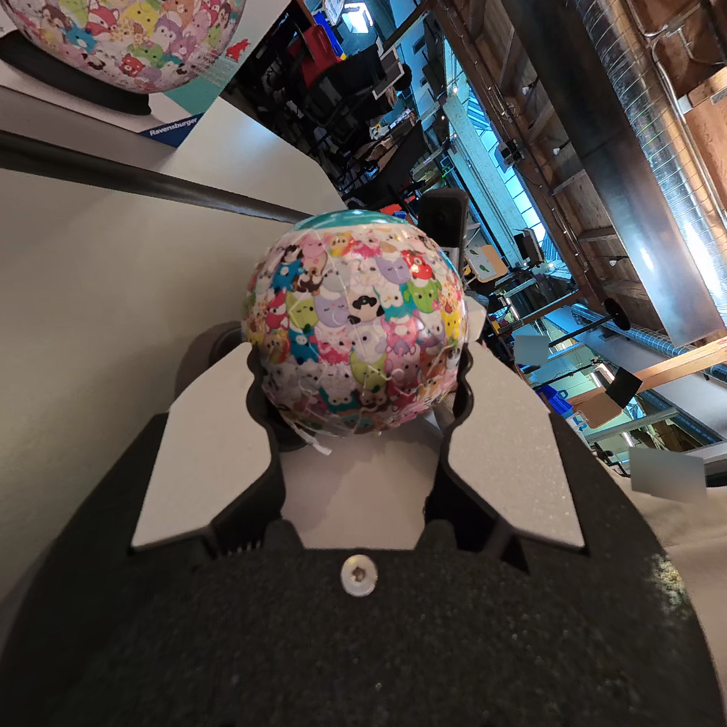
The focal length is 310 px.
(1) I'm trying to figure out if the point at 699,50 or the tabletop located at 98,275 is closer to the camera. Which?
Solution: tabletop located at 98,275
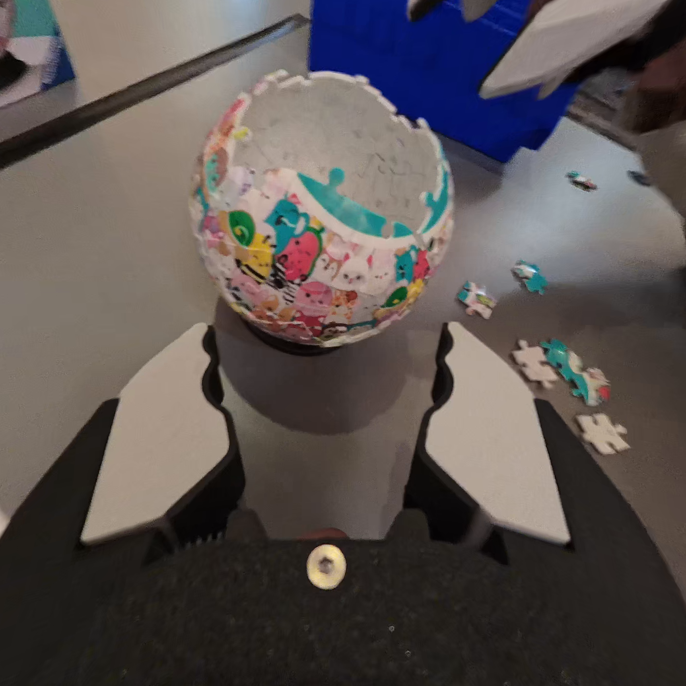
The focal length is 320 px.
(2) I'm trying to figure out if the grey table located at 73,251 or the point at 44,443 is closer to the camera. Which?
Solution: point at 44,443
